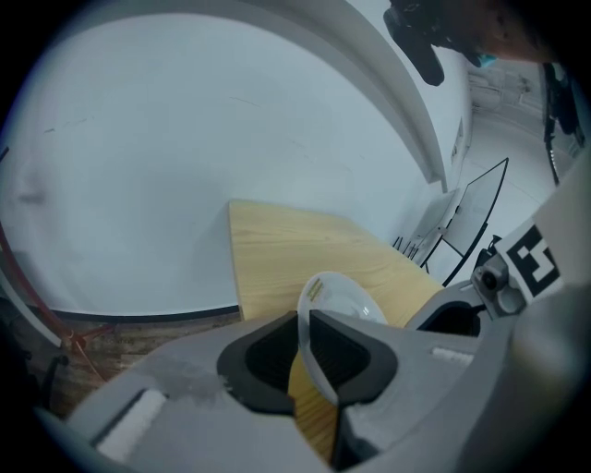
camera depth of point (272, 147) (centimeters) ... 39.0
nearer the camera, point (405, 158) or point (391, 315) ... point (391, 315)
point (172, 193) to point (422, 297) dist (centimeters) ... 73.5
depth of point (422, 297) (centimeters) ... 26.1
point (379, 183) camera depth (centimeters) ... 69.4
